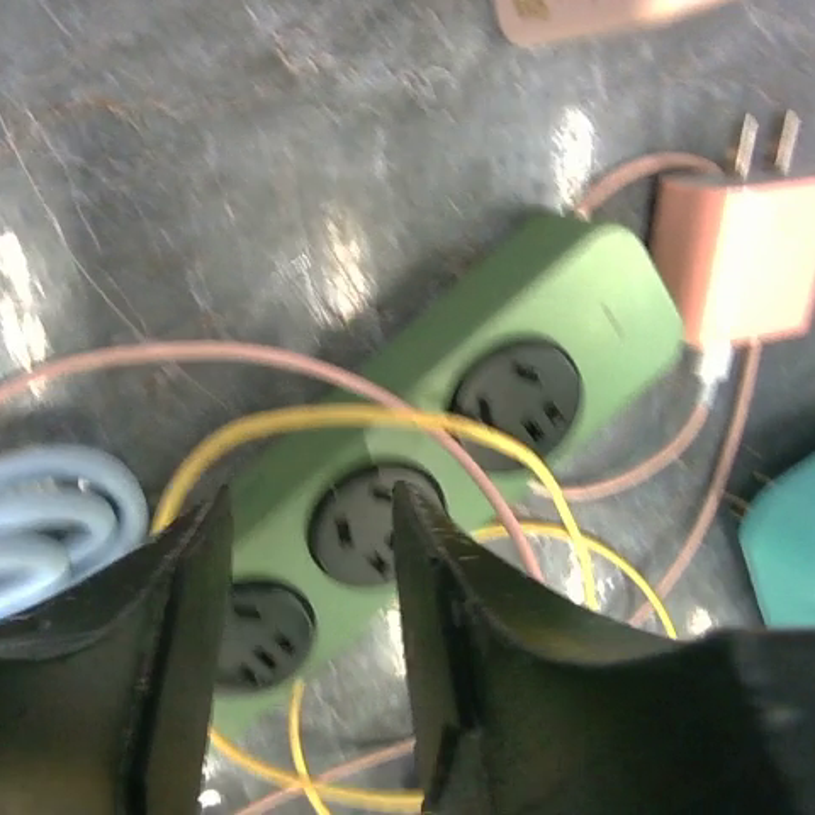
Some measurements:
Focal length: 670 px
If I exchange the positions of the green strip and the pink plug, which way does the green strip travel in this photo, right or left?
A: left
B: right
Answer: B
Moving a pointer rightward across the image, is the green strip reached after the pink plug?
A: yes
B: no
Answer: B
